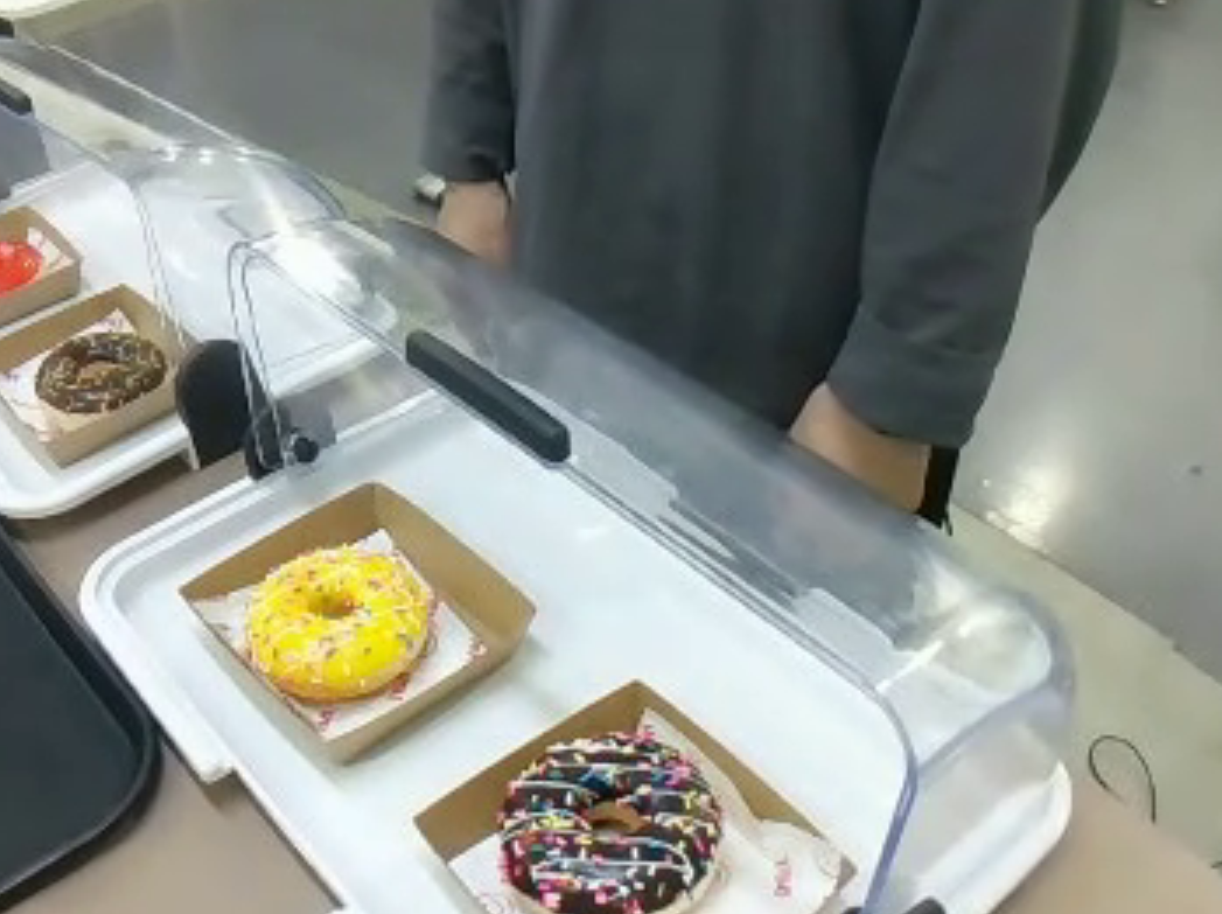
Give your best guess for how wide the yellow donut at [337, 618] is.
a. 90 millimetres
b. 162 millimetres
a
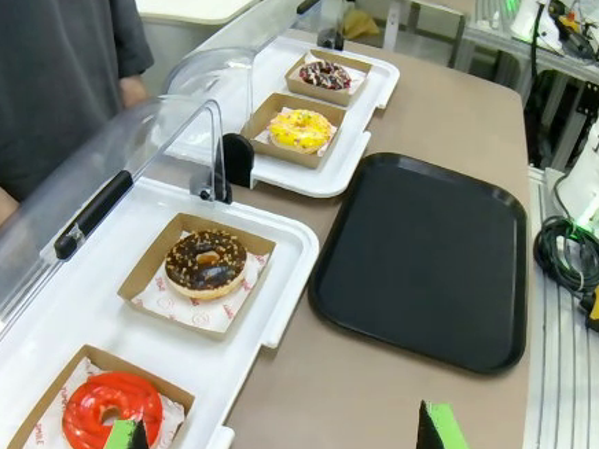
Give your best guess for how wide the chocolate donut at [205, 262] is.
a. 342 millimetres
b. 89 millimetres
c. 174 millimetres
b
